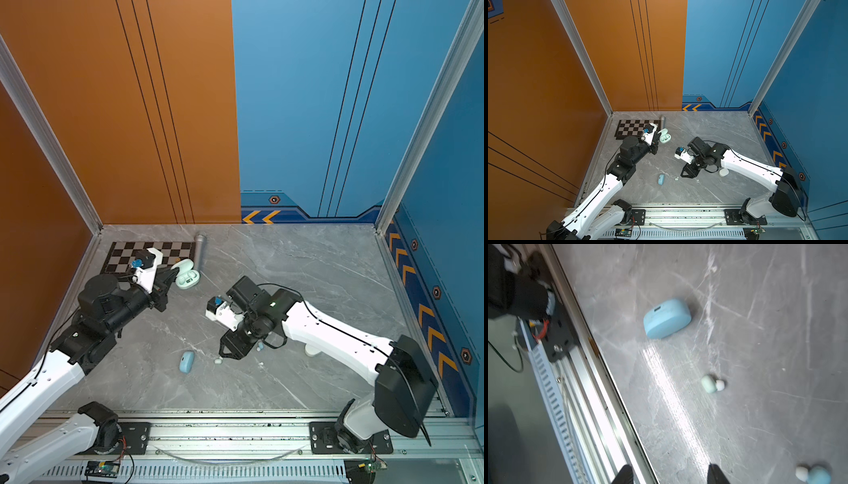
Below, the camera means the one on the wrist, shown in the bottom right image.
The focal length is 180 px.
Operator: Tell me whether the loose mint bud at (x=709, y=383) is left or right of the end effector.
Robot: To grasp the loose mint bud at (x=709, y=383), the jaws have to slide right.
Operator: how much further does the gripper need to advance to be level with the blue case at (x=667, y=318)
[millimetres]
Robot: The gripper's remaining advance to be level with the blue case at (x=667, y=318) is 143 millimetres.
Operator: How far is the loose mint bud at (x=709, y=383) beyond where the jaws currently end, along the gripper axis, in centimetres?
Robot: For the fingertips to be even with the loose mint bud at (x=709, y=383), the arm must advance 11.9 centimetres.
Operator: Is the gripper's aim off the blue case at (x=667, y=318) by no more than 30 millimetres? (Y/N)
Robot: N.
